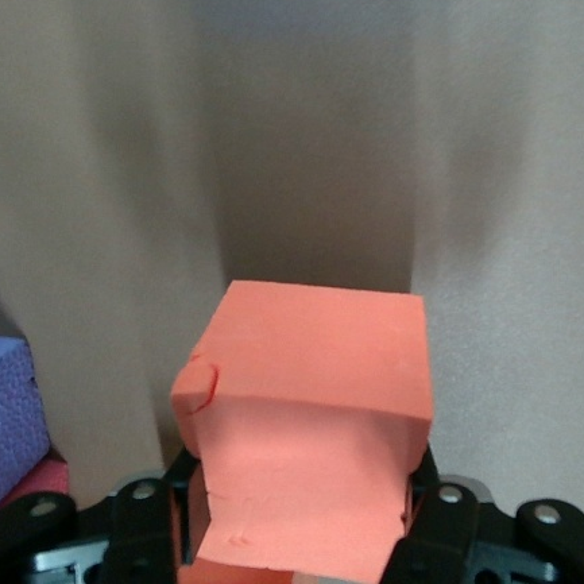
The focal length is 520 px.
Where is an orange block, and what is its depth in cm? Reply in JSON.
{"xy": [302, 395], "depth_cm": 11.9}
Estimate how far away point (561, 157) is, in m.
0.167
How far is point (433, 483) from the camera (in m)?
0.122
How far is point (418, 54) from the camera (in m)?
0.162
